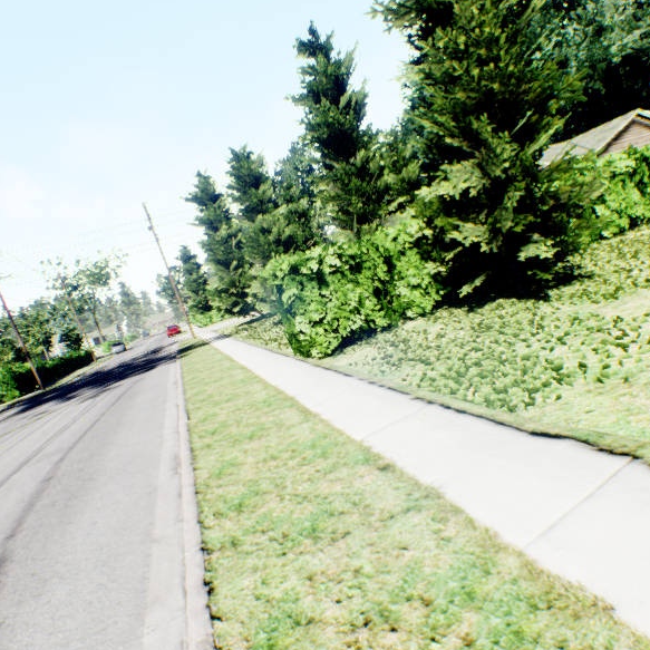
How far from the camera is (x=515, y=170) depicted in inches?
297

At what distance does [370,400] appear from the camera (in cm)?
540

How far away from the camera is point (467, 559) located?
2304mm

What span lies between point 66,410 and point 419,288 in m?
14.7

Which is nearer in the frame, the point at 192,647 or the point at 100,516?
the point at 192,647

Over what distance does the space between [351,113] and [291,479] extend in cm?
1617

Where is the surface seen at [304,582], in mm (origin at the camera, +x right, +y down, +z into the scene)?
(-145, 1841, 2500)

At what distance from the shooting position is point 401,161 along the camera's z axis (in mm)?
24281

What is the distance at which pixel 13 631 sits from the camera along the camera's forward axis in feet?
9.95

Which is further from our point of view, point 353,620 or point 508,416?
point 508,416

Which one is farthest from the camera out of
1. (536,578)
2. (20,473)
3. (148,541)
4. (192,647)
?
(20,473)

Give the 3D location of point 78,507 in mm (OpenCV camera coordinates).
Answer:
(-3607, 2680, 5090)

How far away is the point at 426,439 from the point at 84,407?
14.7 m

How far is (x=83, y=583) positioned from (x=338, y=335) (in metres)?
6.90

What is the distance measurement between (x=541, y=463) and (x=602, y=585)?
1132mm

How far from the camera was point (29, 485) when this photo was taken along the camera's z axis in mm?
6699

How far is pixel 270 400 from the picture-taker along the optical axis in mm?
6916

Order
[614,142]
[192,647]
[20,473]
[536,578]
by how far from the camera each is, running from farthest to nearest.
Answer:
[614,142]
[20,473]
[192,647]
[536,578]

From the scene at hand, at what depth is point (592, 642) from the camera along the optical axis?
5.51 ft

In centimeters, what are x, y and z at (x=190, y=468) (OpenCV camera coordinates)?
(-191, 204, 497)

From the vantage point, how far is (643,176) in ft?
47.0

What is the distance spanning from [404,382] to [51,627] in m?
5.01

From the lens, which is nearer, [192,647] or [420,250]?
[192,647]
